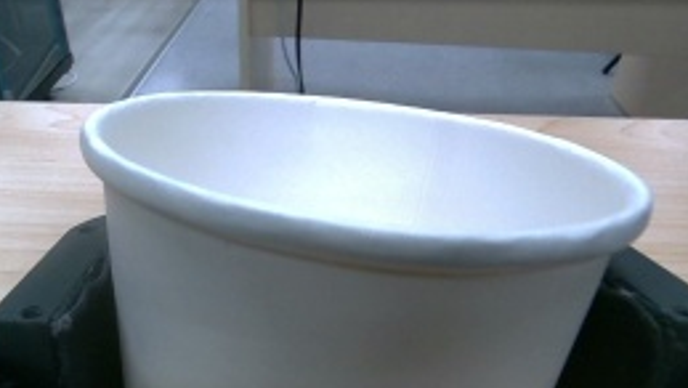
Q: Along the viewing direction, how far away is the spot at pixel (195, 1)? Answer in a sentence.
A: In this image, the depth of the spot at pixel (195, 1) is roughly 274.3 cm.
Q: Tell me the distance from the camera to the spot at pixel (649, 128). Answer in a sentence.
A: The camera is separated from the spot at pixel (649, 128) by 31.2 cm.
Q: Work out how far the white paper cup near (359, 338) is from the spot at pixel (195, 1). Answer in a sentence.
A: A string stretched from the white paper cup near (359, 338) to the spot at pixel (195, 1) would measure 293.5 cm.
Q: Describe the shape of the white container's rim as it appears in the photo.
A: The rim looks like a tilted oval with a rounded, rolled edge.
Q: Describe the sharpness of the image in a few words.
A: Slightly soft and low-resolution.
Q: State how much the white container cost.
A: The photo can't show what the white container cost, so I can't tell.
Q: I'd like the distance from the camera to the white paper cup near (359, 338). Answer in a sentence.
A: Measured from the camera, the white paper cup near (359, 338) is 5.6 cm away.
